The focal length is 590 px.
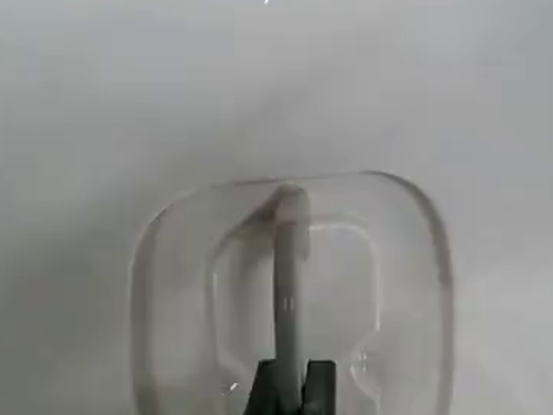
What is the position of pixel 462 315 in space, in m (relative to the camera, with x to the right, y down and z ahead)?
(0.059, 0.034, 0.182)

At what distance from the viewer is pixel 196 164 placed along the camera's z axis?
0.519ft

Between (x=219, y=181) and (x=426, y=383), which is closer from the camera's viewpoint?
(x=219, y=181)

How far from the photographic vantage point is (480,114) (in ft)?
0.53

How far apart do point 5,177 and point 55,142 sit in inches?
0.60

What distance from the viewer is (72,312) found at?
0.17 m

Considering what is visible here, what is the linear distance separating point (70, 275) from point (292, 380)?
0.07 meters

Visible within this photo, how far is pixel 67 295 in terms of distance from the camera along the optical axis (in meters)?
0.16

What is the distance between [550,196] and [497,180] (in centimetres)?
1.9

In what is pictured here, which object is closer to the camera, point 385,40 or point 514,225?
point 385,40

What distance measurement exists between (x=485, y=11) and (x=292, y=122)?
0.06 metres

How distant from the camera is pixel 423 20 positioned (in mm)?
152

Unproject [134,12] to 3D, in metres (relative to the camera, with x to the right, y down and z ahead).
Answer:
(-0.034, -0.047, 0.144)

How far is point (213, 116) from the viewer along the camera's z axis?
154 mm

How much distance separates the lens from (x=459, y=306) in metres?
0.18

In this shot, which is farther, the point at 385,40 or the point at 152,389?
the point at 152,389

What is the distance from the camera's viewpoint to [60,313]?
165 mm

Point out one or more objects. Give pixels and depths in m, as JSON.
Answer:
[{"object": "white lid", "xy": [500, 117], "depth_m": 0.162}]
